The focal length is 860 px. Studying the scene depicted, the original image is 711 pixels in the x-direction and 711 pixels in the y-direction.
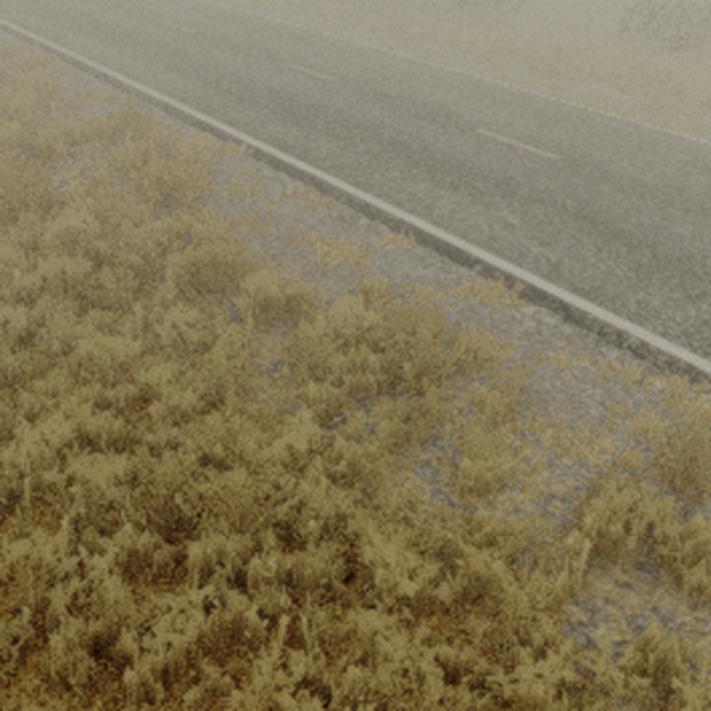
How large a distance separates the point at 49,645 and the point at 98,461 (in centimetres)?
148

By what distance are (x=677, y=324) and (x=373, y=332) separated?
3.29m

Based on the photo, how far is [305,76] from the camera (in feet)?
58.5

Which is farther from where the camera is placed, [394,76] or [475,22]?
[475,22]

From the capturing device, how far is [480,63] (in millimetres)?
21607

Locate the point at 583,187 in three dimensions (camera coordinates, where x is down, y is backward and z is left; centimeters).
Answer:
(-247, -1273, -324)

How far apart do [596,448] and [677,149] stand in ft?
31.0

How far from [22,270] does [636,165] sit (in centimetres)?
945

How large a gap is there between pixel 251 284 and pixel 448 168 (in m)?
5.34

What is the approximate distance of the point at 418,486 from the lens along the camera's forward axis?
6.95m

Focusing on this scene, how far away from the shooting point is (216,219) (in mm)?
10885

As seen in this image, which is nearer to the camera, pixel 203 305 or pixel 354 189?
pixel 203 305

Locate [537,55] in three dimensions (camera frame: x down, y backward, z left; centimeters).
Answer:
(-732, -2106, -432)

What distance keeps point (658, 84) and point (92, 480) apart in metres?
15.7

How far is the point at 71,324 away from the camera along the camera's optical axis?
8.24 m

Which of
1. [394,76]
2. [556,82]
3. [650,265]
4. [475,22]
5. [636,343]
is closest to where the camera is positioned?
[636,343]

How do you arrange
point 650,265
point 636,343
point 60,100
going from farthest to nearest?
point 60,100
point 650,265
point 636,343

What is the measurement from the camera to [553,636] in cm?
548

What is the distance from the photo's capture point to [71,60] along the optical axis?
18697 millimetres

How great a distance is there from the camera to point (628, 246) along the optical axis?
10.9 meters

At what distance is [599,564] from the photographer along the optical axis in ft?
20.8

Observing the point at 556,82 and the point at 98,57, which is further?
the point at 556,82

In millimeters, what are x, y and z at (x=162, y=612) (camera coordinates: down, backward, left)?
(1666, -5606, 1276)
